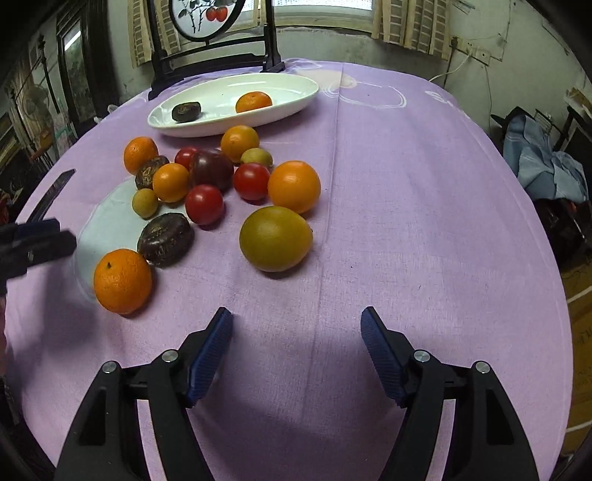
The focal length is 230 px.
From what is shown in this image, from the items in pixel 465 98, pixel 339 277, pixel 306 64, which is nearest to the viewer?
pixel 339 277

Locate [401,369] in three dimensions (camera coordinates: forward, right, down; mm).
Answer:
(67, 37, 42)

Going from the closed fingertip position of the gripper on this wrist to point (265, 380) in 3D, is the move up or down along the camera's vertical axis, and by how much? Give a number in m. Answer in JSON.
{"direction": "down", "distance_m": 0.029}

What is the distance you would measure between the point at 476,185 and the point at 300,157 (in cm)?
19.3

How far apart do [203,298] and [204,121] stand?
0.175 meters

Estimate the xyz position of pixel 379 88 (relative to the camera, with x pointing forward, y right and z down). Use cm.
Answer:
(32.8, 15.4, -30.9)

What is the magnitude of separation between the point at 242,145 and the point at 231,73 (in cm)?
46.1

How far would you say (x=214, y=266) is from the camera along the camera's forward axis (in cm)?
14.0

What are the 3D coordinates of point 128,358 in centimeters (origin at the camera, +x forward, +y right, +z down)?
(10.3, -10.7, 6.7)

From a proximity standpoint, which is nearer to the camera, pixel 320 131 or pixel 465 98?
pixel 320 131

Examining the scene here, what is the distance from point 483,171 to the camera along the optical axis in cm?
20.0

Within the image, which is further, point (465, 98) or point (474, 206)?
point (465, 98)

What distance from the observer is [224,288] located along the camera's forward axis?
0.432 feet

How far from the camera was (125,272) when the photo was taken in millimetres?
107

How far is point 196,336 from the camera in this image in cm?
8.7

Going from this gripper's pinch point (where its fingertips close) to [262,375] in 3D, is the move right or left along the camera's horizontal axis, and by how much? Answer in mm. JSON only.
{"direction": "left", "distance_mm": 19}

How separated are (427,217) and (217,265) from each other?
15.8 cm

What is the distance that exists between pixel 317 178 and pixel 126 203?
19.2 cm

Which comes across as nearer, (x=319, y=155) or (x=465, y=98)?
(x=319, y=155)

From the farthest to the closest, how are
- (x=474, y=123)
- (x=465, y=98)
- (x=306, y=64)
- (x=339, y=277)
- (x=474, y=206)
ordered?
(x=465, y=98) → (x=306, y=64) → (x=474, y=123) → (x=474, y=206) → (x=339, y=277)

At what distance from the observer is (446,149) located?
21.8cm

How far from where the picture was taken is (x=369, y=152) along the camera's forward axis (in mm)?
207

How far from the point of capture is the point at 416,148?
213mm

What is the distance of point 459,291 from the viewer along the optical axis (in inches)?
4.81

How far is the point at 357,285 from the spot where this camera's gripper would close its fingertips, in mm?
38

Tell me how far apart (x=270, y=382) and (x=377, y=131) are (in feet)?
0.886

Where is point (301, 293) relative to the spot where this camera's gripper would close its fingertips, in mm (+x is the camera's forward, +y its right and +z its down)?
(1, 1, -12)
